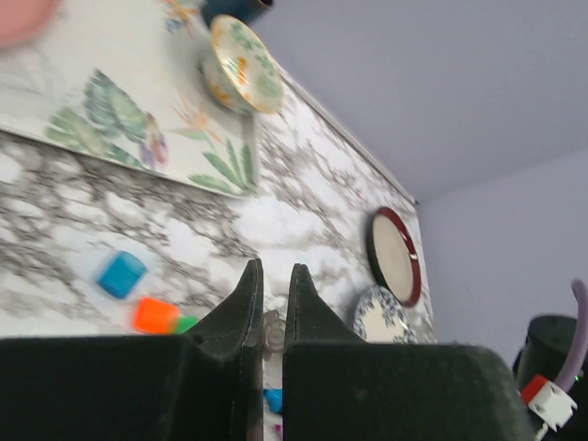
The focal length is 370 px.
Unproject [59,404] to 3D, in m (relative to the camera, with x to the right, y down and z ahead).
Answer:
(-0.020, 0.015, 0.031)

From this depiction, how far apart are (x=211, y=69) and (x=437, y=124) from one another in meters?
0.511

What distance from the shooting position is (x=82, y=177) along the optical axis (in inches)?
11.86

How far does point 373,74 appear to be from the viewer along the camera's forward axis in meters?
0.645

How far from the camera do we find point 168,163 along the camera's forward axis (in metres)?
0.369

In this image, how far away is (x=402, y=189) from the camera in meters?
0.924

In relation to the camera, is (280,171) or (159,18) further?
(280,171)

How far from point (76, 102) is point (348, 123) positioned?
544 millimetres

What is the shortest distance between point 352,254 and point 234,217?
25.9 cm

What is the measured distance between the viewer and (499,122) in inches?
28.90

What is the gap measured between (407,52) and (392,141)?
226 millimetres

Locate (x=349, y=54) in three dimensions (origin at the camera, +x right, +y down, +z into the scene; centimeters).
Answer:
(9.2, -27.6, 61.0)

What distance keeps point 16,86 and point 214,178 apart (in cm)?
18.7

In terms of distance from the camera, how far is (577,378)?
0.233 m

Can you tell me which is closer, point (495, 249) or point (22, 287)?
point (22, 287)

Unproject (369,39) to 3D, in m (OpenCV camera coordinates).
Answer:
(0.120, -0.288, 0.584)

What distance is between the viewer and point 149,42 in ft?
1.289

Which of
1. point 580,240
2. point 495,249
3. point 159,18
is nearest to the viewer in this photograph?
point 159,18

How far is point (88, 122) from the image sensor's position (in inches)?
12.34

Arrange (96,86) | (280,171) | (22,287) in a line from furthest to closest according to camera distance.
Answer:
(280,171) → (96,86) → (22,287)

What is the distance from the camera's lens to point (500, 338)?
76.0 cm

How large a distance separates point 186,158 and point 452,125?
58.1cm

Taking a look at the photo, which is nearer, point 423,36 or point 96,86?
point 96,86
